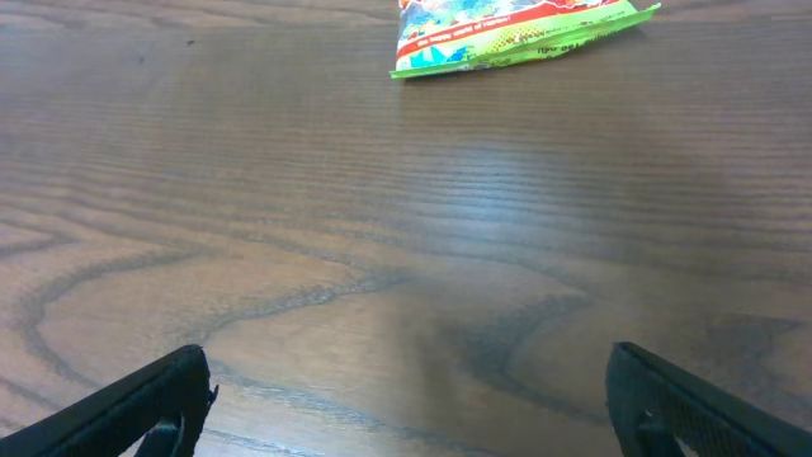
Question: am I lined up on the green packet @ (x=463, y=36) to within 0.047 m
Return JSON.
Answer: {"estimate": false}

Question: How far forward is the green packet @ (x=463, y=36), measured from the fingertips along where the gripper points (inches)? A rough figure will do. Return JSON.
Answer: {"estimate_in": 7}

